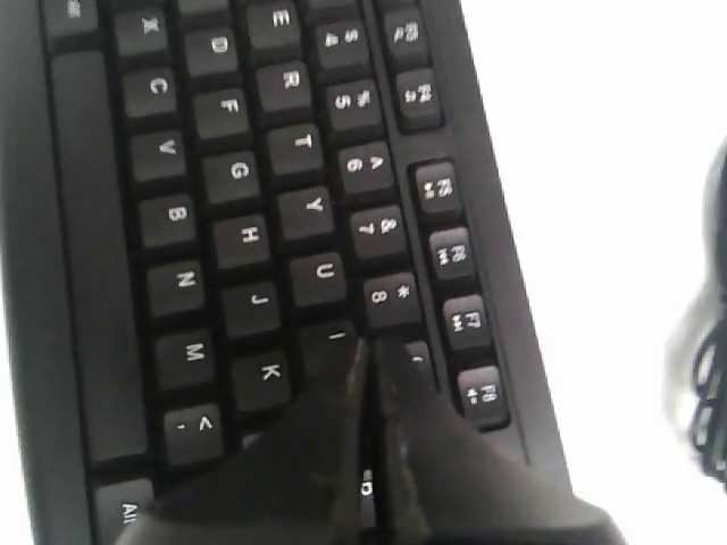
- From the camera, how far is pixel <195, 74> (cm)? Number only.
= 16
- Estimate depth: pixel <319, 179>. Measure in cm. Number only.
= 16
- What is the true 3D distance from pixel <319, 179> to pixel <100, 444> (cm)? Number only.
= 9
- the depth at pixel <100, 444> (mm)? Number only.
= 147
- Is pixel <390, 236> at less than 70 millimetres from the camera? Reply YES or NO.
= NO
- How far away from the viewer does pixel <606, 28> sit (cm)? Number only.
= 19
